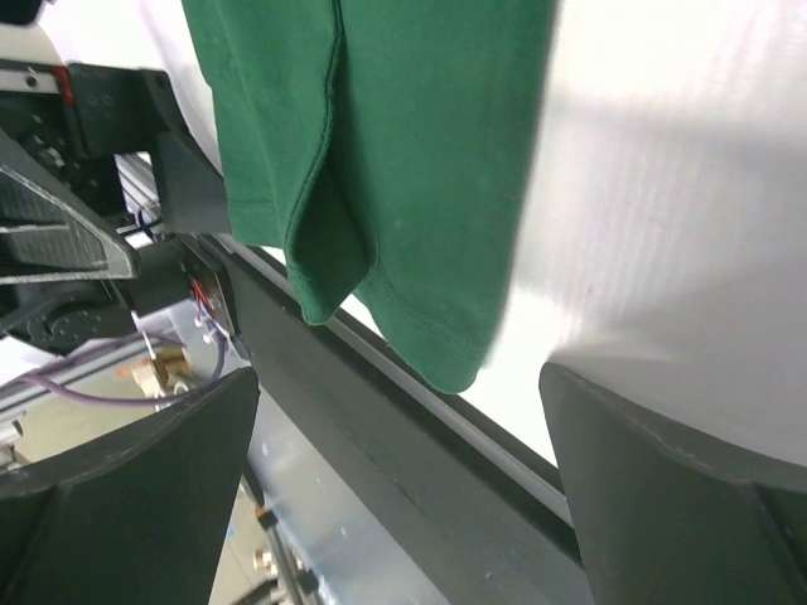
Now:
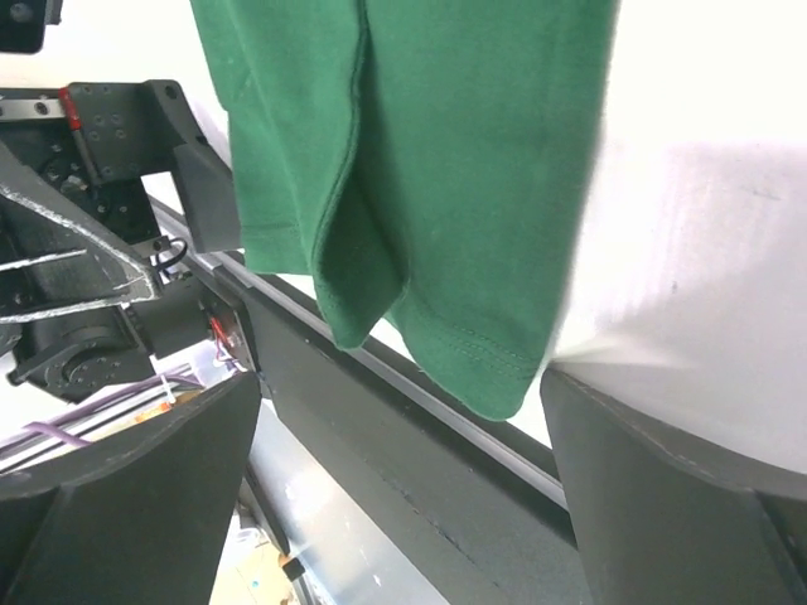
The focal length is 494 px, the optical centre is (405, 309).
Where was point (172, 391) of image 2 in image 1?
[152, 347]
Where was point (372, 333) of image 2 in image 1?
[342, 307]
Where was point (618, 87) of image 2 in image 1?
[550, 118]
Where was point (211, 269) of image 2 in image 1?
[193, 233]
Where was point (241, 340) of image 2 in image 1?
[221, 303]
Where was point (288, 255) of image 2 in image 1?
[268, 229]
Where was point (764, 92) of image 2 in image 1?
[658, 141]
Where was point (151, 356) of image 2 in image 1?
[133, 312]
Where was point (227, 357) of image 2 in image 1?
[208, 317]
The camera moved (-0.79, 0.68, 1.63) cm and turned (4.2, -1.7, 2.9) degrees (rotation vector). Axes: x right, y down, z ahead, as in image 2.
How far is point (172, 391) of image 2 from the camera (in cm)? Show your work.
Same point in image 1: (152, 347)
Lens distortion: small
Corrected for the turn = (152, 347) rotated by (-4.2, 1.7, -2.9) degrees = (171, 395)
Shift in y = 395 - 391 = 4 px, too small to triangulate
Estimated depth: about 74.0 cm
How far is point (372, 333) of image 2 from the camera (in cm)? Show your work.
Same point in image 1: (342, 307)
Lens distortion: small
Corrected for the turn = (342, 307) rotated by (-4.2, 1.7, -2.9) degrees = (358, 346)
Shift in x = 358 - 372 = -14 px
Pixels from centre = 358 - 405 = -47 px
Depth = (focal length * move right - pixels from centre * move ahead) / shift = (494 * (-0.79) - (-47) * 1.63) / (-14) = (-390.26 - (-76.61)) / (-14) = -313.65 / (-14) = 22.4 cm
